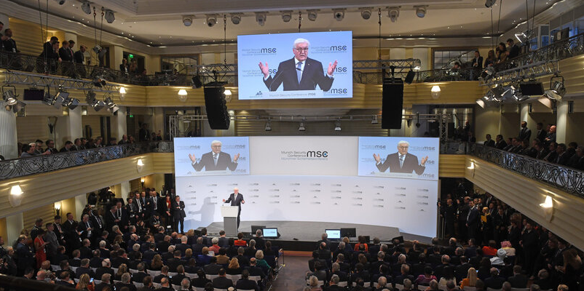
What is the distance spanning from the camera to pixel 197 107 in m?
22.5

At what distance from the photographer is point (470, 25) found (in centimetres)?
1796

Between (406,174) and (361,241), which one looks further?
(406,174)

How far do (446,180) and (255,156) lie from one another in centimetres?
906

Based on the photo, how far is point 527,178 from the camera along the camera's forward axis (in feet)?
33.9

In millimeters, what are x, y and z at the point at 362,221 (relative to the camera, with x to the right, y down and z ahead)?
(2749, 2976, 16540)

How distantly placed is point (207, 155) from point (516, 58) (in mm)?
11150

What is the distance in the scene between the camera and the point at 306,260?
1377 centimetres

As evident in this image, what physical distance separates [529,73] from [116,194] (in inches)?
694

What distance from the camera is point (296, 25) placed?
18263 millimetres

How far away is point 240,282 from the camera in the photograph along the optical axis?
29.2 feet

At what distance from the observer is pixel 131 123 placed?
888 inches

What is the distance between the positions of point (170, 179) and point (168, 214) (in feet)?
20.2

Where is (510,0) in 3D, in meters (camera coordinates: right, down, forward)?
(7.17, -4.76, 13.83)

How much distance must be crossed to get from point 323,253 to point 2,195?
8163mm

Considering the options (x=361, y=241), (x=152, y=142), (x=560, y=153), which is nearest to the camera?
(x=560, y=153)

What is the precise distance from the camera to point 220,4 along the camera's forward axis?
1528 cm

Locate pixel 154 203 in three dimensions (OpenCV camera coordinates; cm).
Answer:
(-514, 216, 1584)

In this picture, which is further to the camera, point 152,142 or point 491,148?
point 152,142

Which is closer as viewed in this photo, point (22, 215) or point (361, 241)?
point (361, 241)

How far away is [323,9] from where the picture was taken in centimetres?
1536

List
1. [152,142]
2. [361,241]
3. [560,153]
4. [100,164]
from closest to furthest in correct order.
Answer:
[560,153], [361,241], [100,164], [152,142]

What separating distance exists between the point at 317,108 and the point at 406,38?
22.2ft
